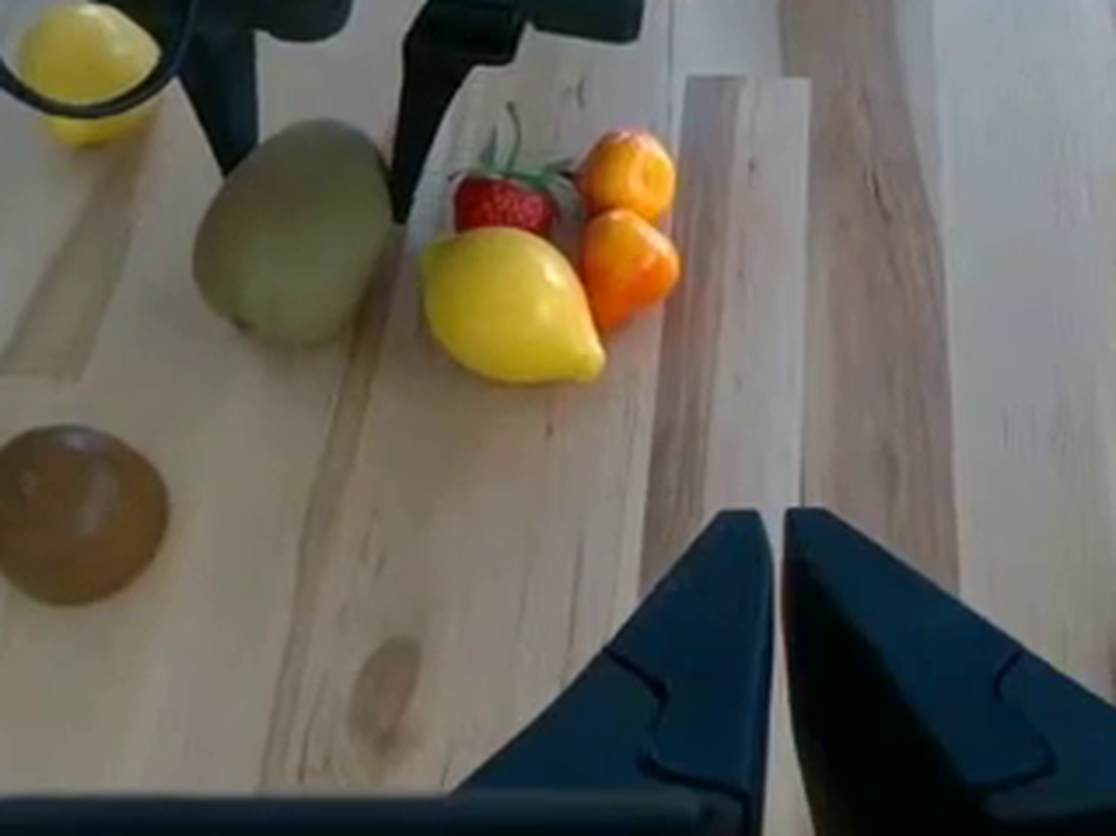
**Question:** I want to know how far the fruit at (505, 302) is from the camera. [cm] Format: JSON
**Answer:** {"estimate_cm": 32.1}

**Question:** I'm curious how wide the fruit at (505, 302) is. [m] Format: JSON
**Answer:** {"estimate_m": 0.046}

